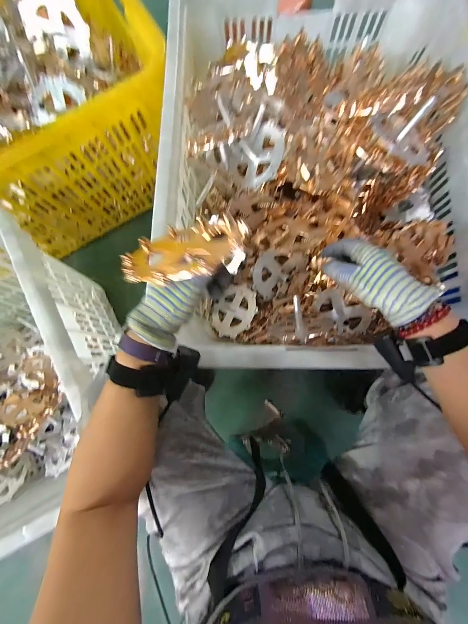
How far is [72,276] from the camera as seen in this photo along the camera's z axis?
2.227 feet

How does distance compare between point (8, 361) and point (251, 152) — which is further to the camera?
point (8, 361)

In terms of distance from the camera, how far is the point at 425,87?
49.1 centimetres

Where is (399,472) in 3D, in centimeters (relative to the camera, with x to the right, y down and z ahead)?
(23.8, 23.2, 35.4)

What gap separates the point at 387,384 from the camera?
44.8 cm

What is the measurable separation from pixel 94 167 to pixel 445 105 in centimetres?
75.9

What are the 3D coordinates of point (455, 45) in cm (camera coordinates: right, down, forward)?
(42.9, -51.5, 47.5)

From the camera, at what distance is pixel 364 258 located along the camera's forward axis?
1.086ft

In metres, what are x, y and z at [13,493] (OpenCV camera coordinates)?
(-0.616, 0.509, 0.688)

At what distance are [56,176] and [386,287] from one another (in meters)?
0.731

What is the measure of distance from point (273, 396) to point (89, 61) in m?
1.004

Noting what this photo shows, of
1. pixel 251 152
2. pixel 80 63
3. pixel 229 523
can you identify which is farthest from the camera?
pixel 80 63

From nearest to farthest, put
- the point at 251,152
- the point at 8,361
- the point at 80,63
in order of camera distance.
the point at 251,152 < the point at 80,63 < the point at 8,361

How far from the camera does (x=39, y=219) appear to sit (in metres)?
0.676

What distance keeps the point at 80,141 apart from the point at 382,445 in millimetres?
838

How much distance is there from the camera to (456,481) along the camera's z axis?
30.7cm

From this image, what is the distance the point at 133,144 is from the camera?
61.5 centimetres

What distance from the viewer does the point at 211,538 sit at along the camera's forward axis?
360mm

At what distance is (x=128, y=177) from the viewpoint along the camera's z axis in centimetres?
70.3

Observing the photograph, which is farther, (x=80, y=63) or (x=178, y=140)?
(x=80, y=63)

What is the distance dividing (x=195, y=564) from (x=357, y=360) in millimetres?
386

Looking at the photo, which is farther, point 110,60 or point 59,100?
point 110,60

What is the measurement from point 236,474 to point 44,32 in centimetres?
100.8
